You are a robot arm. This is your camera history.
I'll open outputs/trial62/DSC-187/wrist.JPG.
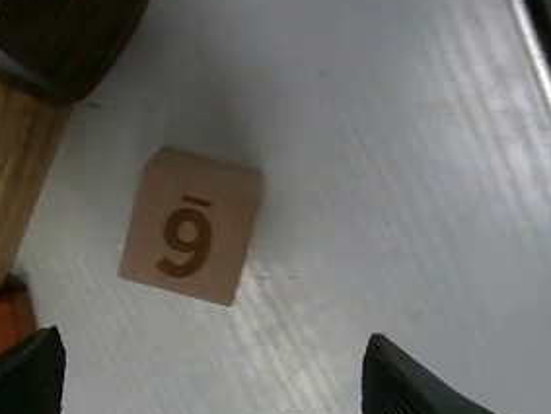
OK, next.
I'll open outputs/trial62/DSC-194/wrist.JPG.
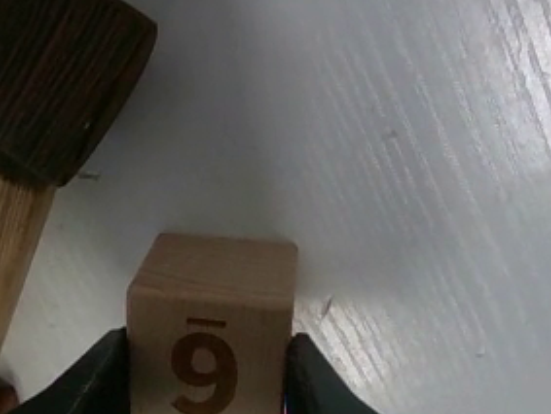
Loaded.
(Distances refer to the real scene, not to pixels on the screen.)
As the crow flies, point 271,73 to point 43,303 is 72 mm.
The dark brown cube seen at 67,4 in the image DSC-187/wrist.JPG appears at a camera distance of 183 mm.
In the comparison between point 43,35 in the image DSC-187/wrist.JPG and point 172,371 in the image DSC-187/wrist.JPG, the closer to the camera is point 43,35 in the image DSC-187/wrist.JPG.
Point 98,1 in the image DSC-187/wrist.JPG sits 182 mm from the camera.
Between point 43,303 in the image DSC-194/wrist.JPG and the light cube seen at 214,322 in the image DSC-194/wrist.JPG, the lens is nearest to the light cube seen at 214,322 in the image DSC-194/wrist.JPG.
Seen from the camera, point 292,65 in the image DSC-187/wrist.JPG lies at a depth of 202 mm.
